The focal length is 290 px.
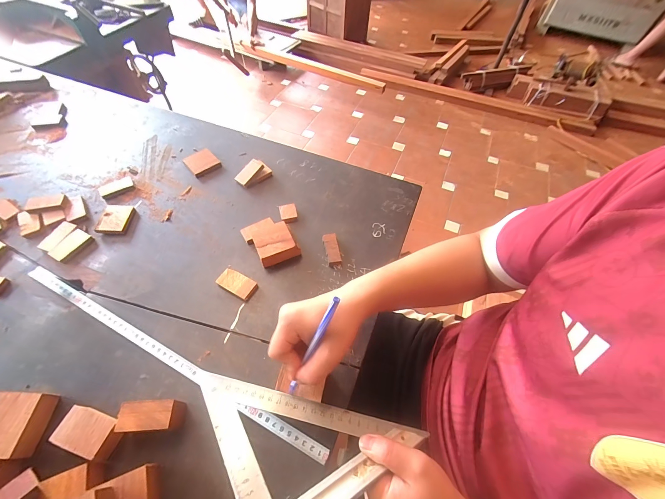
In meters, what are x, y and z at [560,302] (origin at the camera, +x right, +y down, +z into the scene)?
(0.208, 0.049, 0.264)

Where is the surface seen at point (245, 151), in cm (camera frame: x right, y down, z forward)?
(-18.1, -20.4, 59.9)

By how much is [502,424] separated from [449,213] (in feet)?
4.88

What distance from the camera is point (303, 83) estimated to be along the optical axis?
2.49 metres

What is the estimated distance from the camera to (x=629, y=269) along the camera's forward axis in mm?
217

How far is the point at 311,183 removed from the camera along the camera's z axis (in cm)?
55.8

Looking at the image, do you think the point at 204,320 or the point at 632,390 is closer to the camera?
the point at 632,390

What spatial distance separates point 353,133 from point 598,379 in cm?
207.7

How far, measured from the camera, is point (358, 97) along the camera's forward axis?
229.7cm

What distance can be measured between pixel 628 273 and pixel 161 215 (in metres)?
0.60

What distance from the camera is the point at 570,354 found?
0.807 feet

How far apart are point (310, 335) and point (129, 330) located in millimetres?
269

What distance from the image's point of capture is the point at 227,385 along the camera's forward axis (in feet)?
1.07

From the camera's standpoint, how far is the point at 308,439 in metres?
0.33

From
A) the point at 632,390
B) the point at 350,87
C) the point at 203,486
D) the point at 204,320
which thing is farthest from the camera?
the point at 350,87

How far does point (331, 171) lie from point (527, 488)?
53.1 cm

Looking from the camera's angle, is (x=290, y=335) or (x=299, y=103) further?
(x=299, y=103)

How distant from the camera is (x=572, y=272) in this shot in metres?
0.26

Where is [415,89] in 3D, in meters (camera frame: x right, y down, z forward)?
(0.671, -1.296, 2.347)

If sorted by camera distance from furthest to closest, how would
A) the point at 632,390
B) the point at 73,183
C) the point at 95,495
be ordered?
1. the point at 73,183
2. the point at 95,495
3. the point at 632,390

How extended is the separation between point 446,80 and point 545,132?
844 mm

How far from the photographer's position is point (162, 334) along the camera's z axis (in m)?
0.39

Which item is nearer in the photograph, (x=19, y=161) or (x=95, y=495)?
(x=95, y=495)
